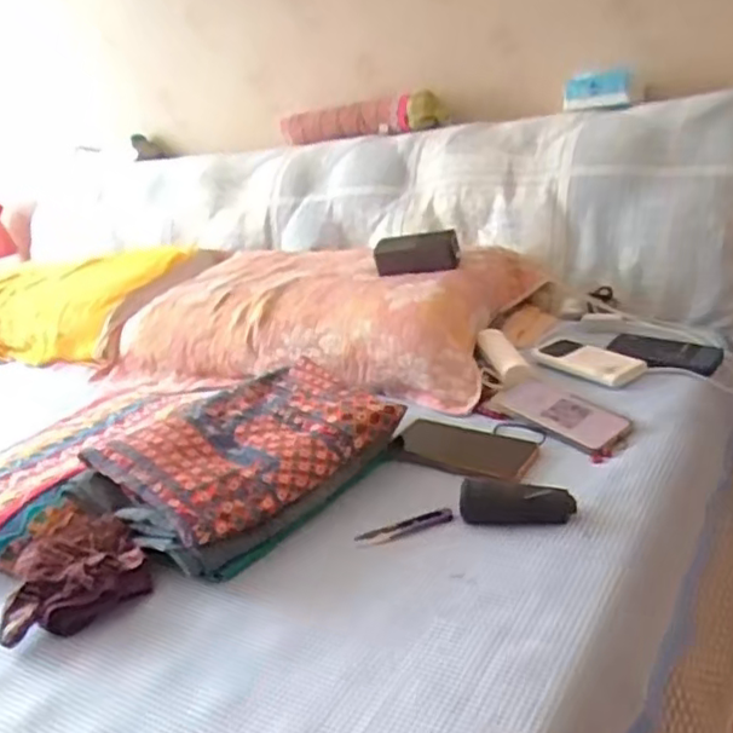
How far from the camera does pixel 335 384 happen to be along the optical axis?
906 millimetres

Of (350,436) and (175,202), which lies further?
(175,202)

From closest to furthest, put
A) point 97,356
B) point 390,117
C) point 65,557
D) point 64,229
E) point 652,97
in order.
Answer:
point 65,557 → point 652,97 → point 97,356 → point 390,117 → point 64,229

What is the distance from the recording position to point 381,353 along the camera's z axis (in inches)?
40.59

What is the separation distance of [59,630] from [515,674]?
402mm

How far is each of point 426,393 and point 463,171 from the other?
53.4cm

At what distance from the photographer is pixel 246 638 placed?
0.64m

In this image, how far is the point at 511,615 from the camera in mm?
625

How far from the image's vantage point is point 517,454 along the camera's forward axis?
0.84 metres

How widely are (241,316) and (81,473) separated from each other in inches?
16.90

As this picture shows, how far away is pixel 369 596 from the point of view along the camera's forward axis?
66.2 centimetres

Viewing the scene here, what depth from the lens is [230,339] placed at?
46.14 inches

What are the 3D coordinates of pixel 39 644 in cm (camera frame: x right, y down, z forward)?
(-28.8, 24.4, 65.7)

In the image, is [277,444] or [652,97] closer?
[277,444]

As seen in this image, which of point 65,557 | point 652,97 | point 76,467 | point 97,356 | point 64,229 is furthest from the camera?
point 64,229

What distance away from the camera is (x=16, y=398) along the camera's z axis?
53.64 inches

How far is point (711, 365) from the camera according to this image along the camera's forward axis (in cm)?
96.0

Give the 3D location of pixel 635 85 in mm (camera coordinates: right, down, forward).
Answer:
(457, -477, 1242)

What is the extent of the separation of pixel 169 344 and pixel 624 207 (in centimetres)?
77.4

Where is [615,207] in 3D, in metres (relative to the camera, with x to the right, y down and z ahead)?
(0.391, -0.250, 1.154)

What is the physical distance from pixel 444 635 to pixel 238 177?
4.219 ft

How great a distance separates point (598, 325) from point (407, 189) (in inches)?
19.36

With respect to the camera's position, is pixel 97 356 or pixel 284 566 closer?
pixel 284 566
